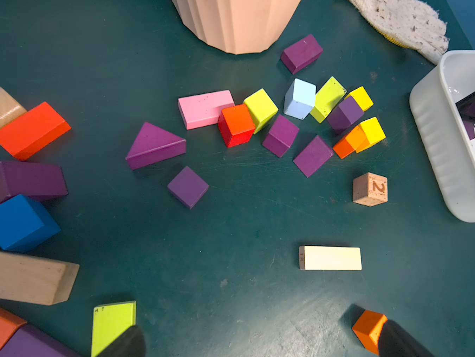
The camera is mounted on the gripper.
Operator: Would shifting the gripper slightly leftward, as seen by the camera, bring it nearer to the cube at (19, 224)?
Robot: yes
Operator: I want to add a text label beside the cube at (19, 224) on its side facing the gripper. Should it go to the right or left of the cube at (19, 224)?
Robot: right
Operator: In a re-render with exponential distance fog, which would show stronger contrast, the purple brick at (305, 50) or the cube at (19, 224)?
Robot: the cube
